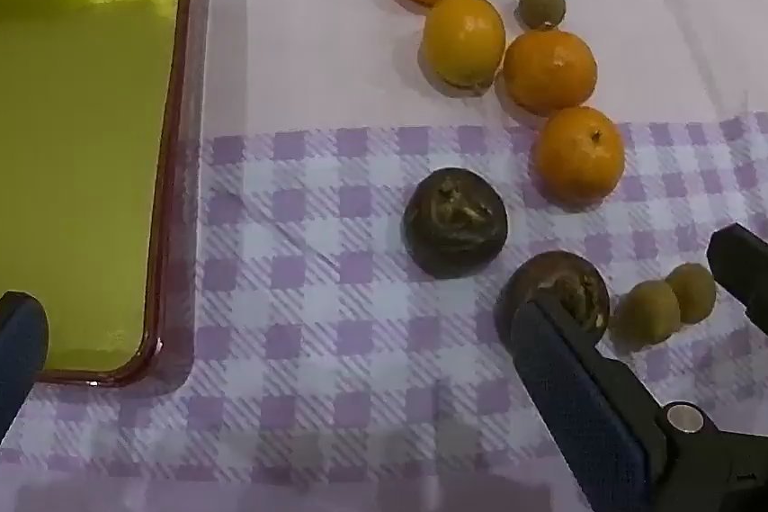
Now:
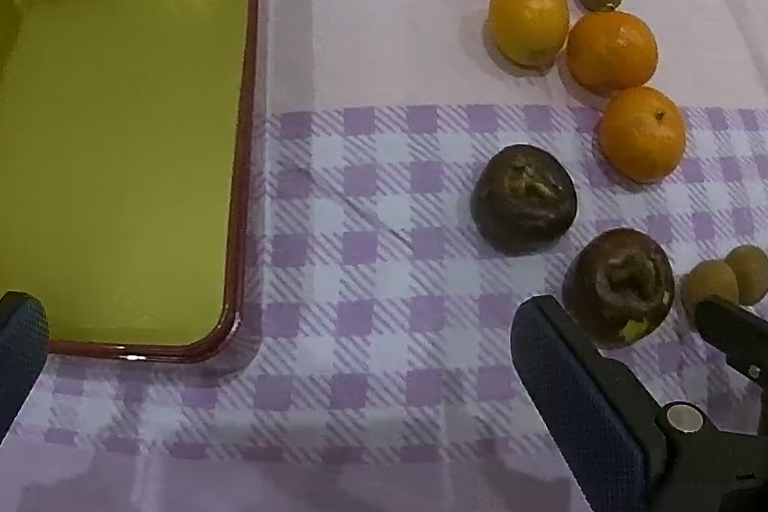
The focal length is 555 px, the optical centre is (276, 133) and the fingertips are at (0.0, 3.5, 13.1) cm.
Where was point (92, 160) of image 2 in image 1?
[34, 184]
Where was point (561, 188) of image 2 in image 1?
[491, 212]
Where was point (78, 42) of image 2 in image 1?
[23, 66]
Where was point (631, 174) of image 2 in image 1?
[566, 195]
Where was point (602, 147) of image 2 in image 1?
[537, 167]
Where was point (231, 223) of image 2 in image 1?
[152, 247]
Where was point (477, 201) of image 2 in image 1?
[407, 224]
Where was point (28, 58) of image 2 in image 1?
out of view
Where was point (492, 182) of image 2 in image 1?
[420, 206]
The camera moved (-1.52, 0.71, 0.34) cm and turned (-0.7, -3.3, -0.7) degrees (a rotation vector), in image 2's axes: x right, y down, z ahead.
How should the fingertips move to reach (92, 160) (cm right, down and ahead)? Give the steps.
Same point in image 1: (34, 184)
Lens distortion: too large to triangulate
Depth ≈ 22.5 cm
Right of the camera ≈ -7.8 cm
Down from the camera ≈ 1.1 cm
From the fingertips = (right, down, depth) − fingertips = (-7.8, 1.1, 22.5) − (0.0, 3.5, 13.1) = (-7.8, -2.4, 9.4) cm
Would closing now pinch that exact spot? no
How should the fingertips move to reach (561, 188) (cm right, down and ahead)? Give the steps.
Same point in image 1: (491, 212)
Lens distortion: too large to triangulate
Depth ≈ 17.8 cm
Right of the camera ≈ 10.1 cm
Down from the camera ≈ 1.9 cm
From the fingertips = (right, down, depth) − fingertips = (10.1, 1.9, 17.8) − (0.0, 3.5, 13.1) = (10.1, -1.6, 4.7) cm
Would closing now pinch that exact spot? no
